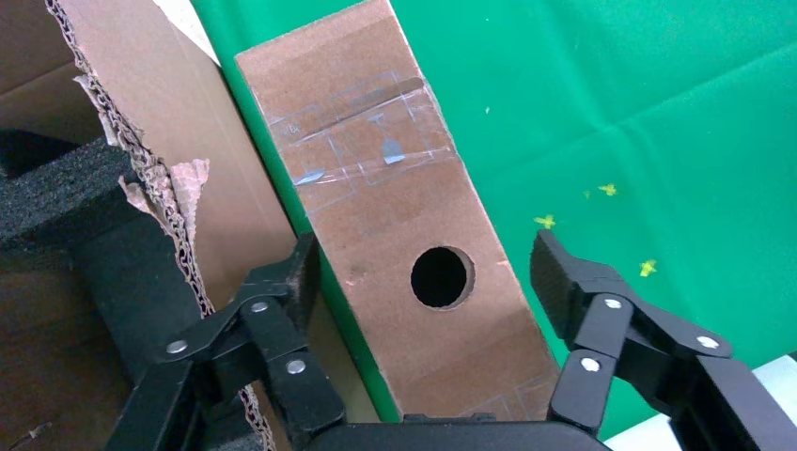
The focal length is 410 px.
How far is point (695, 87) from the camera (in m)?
0.31
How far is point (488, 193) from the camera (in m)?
0.31
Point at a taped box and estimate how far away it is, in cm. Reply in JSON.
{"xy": [335, 82], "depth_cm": 13.5}
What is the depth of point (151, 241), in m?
0.31
